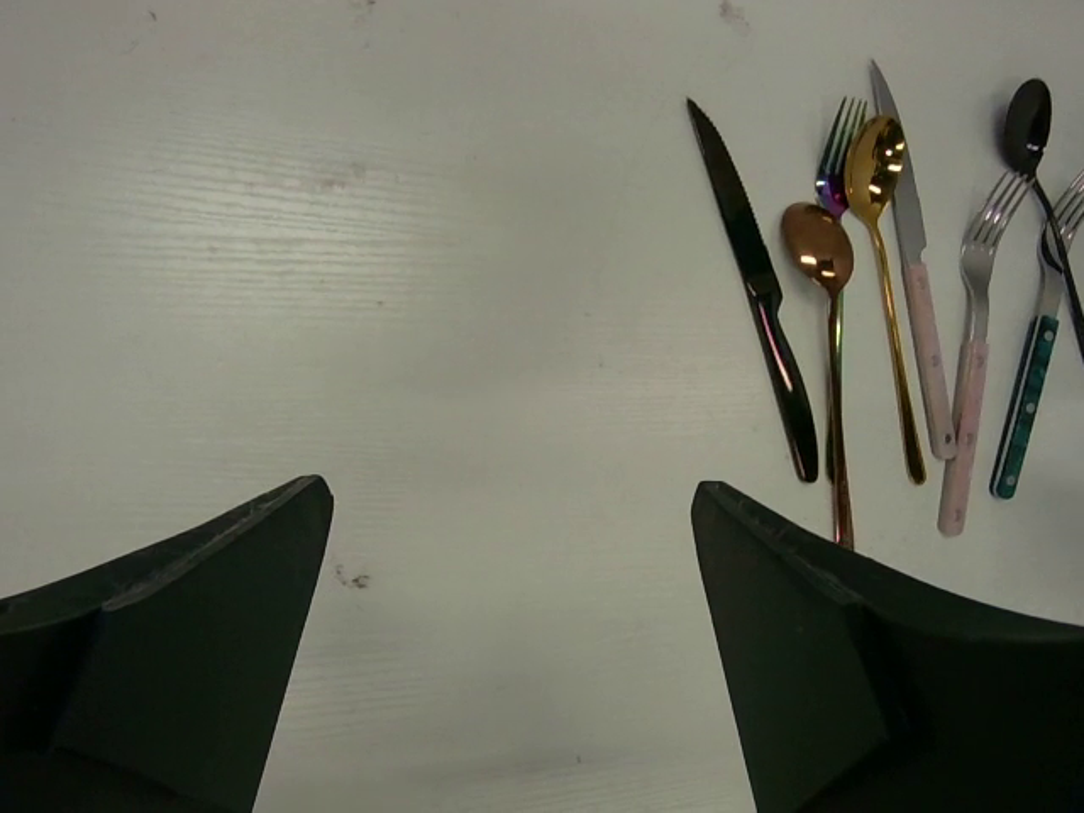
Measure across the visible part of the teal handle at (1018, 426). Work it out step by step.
Real size: about 11.3 cm
Opposite edges: (1001, 496), (1046, 317)
Apparent size = sqrt((1046 - 1001)^2 + (496 - 317)^2) = 185 px
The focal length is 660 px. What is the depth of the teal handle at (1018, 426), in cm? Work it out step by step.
Depth = focal length * real size / apparent size = 660 * 11.3 / 185 = 40.3 cm
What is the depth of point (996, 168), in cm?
40.0
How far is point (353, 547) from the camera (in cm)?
30.5
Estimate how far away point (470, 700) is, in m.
0.317
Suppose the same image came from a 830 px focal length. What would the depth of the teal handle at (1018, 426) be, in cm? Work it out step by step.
Depth = focal length * real size / apparent size = 830 * 11.3 / 185 = 50.7 cm
